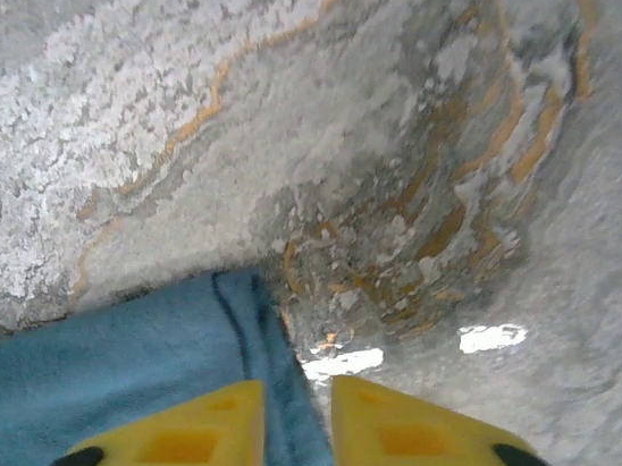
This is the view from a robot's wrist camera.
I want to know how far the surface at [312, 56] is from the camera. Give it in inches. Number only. 3.4
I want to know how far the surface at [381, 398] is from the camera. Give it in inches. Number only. 3.2
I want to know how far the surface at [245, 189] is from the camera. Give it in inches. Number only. 3.9
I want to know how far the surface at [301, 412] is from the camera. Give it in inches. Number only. 4.4
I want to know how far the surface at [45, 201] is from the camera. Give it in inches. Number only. 4.3
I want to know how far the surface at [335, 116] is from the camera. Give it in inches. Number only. 3.6
